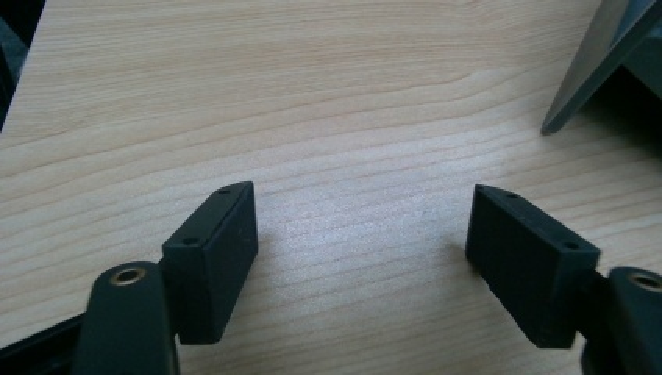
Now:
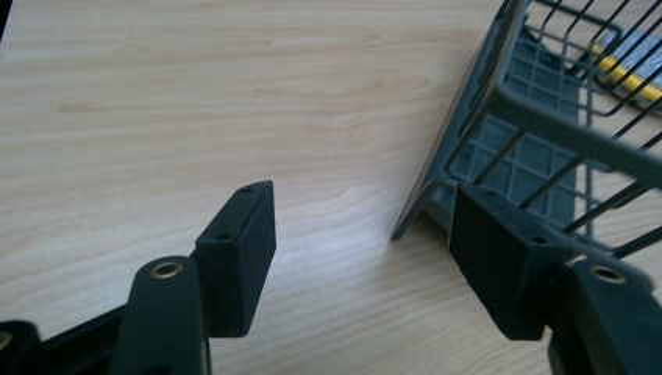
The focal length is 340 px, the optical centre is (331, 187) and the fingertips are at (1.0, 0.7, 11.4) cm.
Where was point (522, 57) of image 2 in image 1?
out of view
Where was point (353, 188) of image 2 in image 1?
[481, 71]
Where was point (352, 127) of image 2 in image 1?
[472, 2]
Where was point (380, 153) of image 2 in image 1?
[515, 31]
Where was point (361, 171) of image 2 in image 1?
[490, 51]
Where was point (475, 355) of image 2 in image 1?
out of view
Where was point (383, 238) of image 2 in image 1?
[530, 131]
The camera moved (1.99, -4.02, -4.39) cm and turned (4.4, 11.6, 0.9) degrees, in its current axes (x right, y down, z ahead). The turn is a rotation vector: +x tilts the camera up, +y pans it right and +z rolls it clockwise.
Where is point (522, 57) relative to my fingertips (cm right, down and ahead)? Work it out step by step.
Match in image 1: out of view, so can't triangulate
Estimated depth ≈ 28.4 cm
Right of the camera ≈ 16.1 cm
Down from the camera ≈ -11.0 cm
Offset = (right, down, depth) - fingertips = (16.1, -11.0, 28.4) - (1.0, 0.7, 11.4) = (15.1, -11.7, 17.0) cm
Between the fingers? no
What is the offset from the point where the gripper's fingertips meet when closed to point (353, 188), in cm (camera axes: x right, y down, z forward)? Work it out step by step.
Match in image 1: (481, 71)
Lens distortion: small
Without the rotation = (481, 71) rotated by (-4.4, -11.6, -0.9) degrees = (401, 104)
Shift in y = 104 - 188 = -84 px
Pixels from centre = 104 - 187 = -83 px
Depth = (focal length * move down - pixels from centre * move ahead) / shift = (340 * (-4.02) - (-83) * (-4.39)) / (-84) = (-1366.8 - 364.37) / (-84) = -1731.17 / (-84) = 20.6 cm
Right of the camera = (x - centre x) * depth / focal length = (353 - 331) * 20.6 / 340 = 1.3 cm
Down from the camera = (y - centre y) * depth / focal length = (188 - 187) * 20.6 / 340 = 0.1 cm
Offset = (right, down, depth) - fingertips = (1.3, 0.1, 20.6) - (1.0, 0.7, 11.4) = (0.3, -0.6, 9.2) cm
Between the fingers? no
